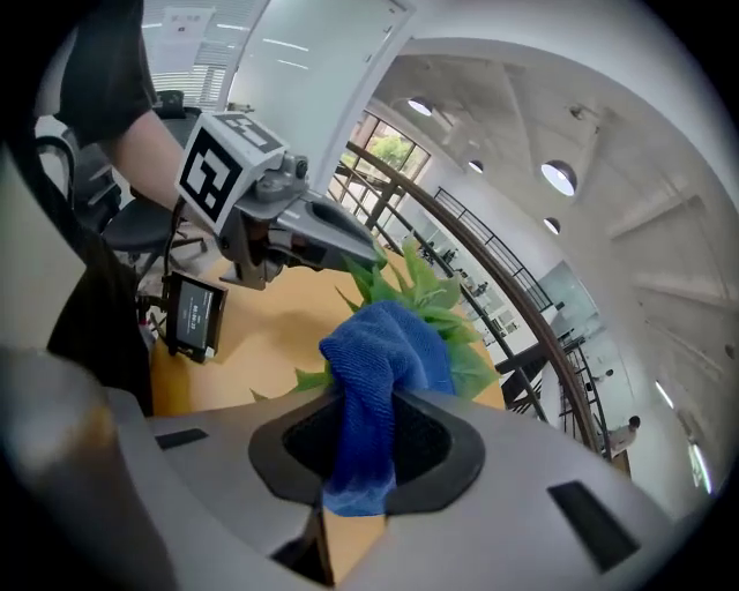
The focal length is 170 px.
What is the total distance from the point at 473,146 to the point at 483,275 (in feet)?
14.185

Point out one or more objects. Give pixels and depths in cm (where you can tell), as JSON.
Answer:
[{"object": "blue cloth", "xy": [380, 358], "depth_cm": 9.3}, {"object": "lit screen", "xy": [191, 319]}]

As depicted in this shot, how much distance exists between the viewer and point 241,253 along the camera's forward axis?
125mm

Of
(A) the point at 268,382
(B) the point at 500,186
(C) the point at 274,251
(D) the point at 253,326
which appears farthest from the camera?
(B) the point at 500,186

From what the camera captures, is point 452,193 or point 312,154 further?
point 452,193

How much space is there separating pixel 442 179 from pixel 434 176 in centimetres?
47.0

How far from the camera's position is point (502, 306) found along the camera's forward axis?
216.95 inches

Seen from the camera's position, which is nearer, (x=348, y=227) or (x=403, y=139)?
(x=348, y=227)

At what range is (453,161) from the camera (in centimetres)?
462.7

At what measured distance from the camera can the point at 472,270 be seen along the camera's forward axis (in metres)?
6.154

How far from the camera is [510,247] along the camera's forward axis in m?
4.691

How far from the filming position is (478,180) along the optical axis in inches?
191.36

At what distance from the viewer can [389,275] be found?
2.128 feet

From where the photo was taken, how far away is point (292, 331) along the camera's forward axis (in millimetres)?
344

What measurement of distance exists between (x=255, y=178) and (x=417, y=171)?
7320 mm

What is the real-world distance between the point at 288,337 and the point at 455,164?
23.303ft

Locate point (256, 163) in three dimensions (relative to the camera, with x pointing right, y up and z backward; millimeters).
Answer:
(-72, 84, -83)

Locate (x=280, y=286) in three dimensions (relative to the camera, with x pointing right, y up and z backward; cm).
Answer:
(-21.8, 2.4, -39.4)
